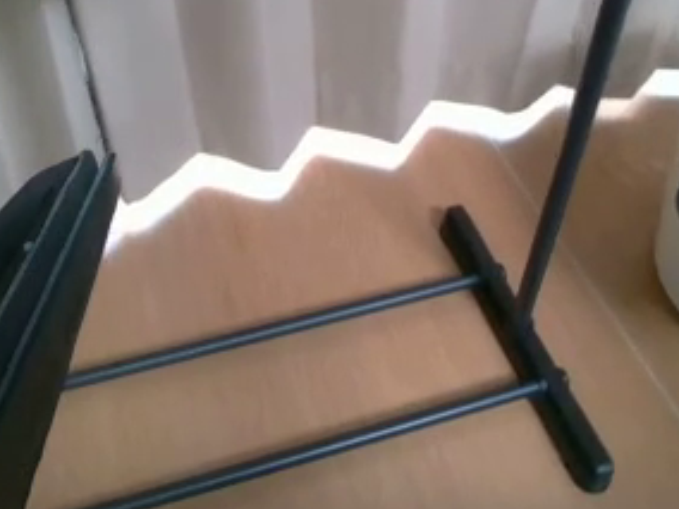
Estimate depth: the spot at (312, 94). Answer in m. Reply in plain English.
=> It's roughly 1.119 metres from the lens.
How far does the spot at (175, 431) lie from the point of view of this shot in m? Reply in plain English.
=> 0.898 metres from the camera.
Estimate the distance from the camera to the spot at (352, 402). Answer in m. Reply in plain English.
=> Roughly 0.926 metres from the viewpoint.
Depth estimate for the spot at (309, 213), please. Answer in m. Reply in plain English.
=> It's about 1.126 metres away.
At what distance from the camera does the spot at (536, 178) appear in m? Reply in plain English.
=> The camera is 1.183 metres from the spot at (536, 178).
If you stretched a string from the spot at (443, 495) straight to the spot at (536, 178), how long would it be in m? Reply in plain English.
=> Looks like 0.535 metres.
